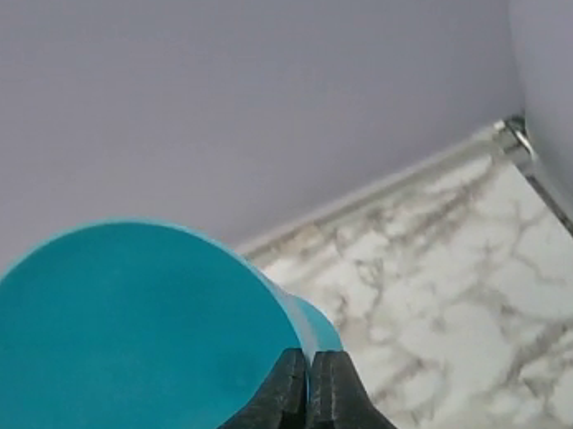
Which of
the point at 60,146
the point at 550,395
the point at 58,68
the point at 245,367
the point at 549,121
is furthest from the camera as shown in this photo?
the point at 549,121

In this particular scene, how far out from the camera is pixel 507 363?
506mm

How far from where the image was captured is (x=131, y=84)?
56.2 centimetres

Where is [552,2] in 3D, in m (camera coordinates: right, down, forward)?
(0.213, -0.170, 0.521)

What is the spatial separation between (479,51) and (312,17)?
6.96 inches

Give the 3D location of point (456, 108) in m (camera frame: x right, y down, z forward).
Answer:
(0.175, -0.109, 0.669)

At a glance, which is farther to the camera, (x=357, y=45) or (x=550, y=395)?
(x=357, y=45)

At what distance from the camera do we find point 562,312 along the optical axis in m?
0.517

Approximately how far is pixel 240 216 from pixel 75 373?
1.706ft

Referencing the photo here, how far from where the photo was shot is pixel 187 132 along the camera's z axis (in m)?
0.607

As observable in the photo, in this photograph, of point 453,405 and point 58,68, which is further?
point 58,68

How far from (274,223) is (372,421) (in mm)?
610

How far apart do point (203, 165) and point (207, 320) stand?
0.461 m

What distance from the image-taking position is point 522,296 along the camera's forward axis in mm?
541

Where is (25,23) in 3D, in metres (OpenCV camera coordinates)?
(-0.191, -0.139, 0.510)

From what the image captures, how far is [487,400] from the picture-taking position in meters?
0.493

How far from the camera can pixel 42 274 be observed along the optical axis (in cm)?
16.0

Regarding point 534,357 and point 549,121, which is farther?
point 549,121

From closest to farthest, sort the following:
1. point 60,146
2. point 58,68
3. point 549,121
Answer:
point 58,68, point 60,146, point 549,121

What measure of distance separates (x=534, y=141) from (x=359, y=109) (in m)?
0.188

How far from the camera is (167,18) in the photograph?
1.754ft

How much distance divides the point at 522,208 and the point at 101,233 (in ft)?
1.693

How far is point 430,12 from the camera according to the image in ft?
1.931
